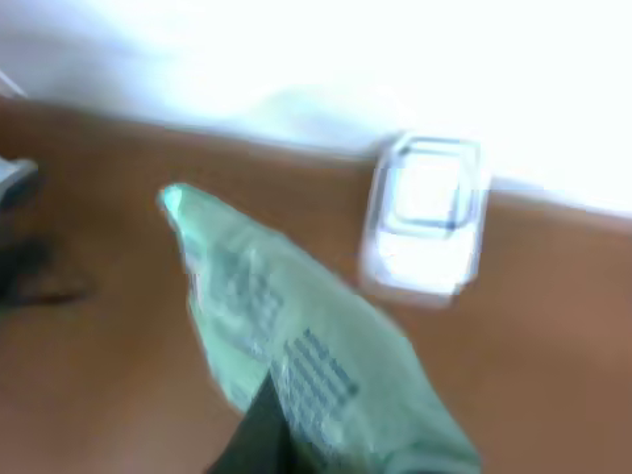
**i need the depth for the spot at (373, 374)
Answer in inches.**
2.7 inches

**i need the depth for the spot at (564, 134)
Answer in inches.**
14.5 inches

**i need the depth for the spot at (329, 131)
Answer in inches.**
19.6 inches

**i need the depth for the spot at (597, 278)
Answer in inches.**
15.1 inches

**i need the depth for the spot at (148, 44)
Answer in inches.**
19.8 inches

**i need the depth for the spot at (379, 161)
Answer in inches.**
20.0 inches

